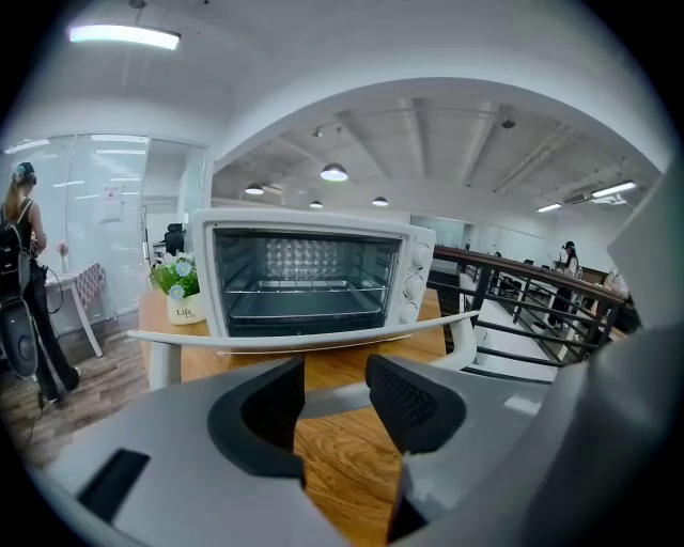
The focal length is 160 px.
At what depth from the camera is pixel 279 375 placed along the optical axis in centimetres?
7.5

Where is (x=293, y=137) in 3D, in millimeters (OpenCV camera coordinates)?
(-1119, -3112, 2929)

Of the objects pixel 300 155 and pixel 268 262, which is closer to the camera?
pixel 268 262

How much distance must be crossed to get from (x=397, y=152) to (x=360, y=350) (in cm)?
483.7

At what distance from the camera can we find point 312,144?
3.301m

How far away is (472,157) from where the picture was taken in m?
2.874

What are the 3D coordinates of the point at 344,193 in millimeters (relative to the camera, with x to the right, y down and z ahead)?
(72, -3018, 5685)

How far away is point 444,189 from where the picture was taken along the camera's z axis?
4.340 m

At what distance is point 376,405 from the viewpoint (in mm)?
93

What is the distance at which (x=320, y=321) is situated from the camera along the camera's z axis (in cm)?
30.3

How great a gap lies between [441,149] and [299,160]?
378.7 cm

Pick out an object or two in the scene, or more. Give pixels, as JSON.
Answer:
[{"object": "person", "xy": [41, 310]}, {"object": "bar", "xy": [333, 400]}]

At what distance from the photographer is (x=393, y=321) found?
0.332m

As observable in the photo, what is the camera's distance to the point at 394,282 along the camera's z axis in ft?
1.017

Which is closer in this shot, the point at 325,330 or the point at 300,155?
the point at 325,330

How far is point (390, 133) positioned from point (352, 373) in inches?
169.04

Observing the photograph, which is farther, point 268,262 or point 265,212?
point 268,262

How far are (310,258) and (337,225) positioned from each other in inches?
10.33
